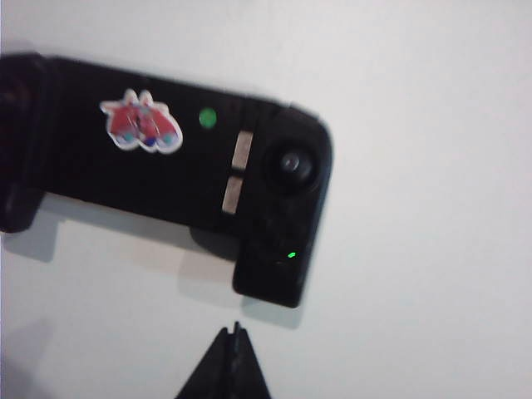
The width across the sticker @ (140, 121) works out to 4 centimeters.
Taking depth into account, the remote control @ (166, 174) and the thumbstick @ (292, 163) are 7 centimeters apart.
